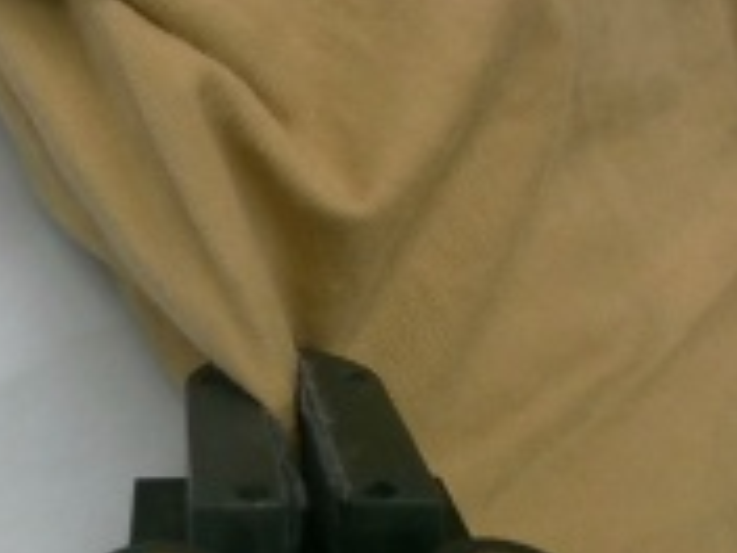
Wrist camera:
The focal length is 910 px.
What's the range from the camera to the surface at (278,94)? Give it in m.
0.103 m.
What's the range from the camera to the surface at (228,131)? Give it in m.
0.095 m.
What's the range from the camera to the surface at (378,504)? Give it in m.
0.072 m.
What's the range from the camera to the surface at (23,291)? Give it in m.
0.117 m.
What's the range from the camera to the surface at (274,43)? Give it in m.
0.104 m.
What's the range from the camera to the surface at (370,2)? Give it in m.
0.115 m.
